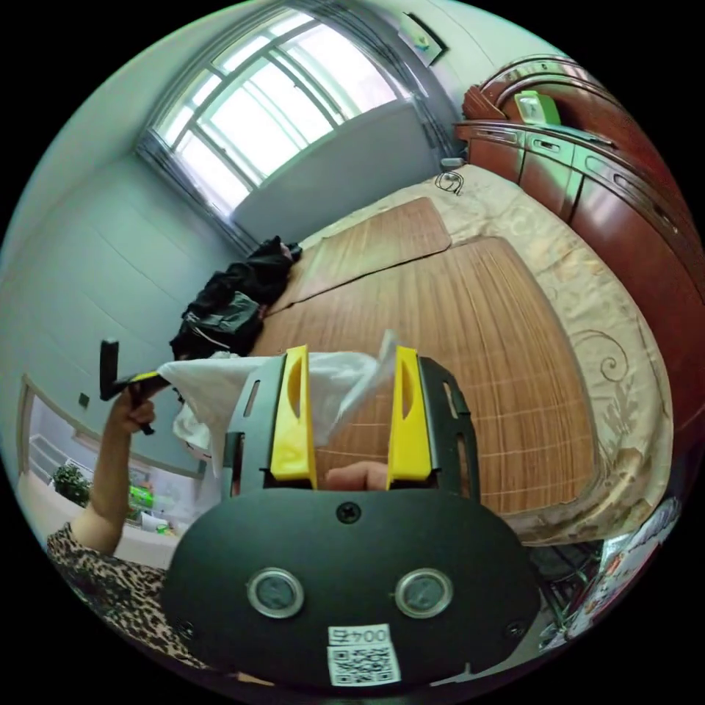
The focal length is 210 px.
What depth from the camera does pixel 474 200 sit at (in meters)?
0.765

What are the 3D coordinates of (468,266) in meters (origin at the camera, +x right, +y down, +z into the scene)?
(0.398, -0.320, 0.615)

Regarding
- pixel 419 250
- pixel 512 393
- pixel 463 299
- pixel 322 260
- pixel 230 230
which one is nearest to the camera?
pixel 512 393

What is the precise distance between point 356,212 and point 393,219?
23.30 inches

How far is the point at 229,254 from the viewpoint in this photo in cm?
260.1

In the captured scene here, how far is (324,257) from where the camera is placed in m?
1.260

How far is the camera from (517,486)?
0.272m

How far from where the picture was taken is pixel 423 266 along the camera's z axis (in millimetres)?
729

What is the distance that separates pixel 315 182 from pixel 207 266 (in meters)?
1.837

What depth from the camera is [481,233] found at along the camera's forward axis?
2.135ft

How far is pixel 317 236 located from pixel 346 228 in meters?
0.362

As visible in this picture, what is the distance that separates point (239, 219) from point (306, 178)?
4.081 feet

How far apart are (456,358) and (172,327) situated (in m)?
2.819

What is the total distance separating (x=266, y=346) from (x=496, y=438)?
3.427ft

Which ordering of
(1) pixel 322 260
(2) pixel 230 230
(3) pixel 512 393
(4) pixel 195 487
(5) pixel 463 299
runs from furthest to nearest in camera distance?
(2) pixel 230 230
(4) pixel 195 487
(1) pixel 322 260
(5) pixel 463 299
(3) pixel 512 393

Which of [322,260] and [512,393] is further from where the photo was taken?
[322,260]

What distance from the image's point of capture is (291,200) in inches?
81.76

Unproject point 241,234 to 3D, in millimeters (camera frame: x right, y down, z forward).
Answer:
(-1674, -1837, 2465)

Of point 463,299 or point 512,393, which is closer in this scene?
point 512,393

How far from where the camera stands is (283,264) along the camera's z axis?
137.7cm

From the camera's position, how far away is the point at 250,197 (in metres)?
2.052

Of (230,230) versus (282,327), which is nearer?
(282,327)

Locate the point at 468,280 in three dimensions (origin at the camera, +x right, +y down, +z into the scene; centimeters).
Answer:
(37.5, -25.8, 58.9)
